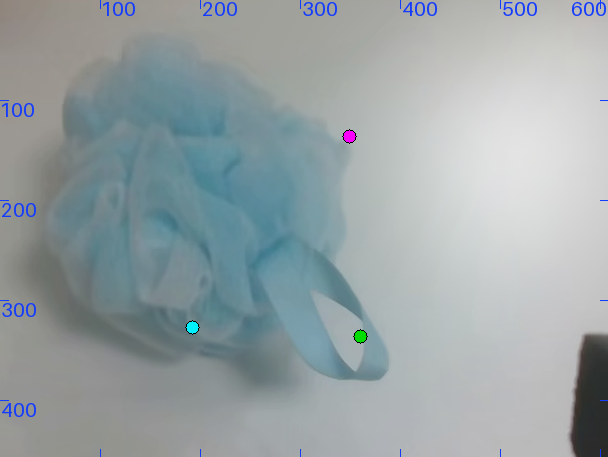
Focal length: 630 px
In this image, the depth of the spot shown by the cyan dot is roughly 29.6 cm.
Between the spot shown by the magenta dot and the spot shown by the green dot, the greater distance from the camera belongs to the spot shown by the magenta dot.
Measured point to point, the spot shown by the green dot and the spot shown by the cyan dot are 10.5 cm apart.
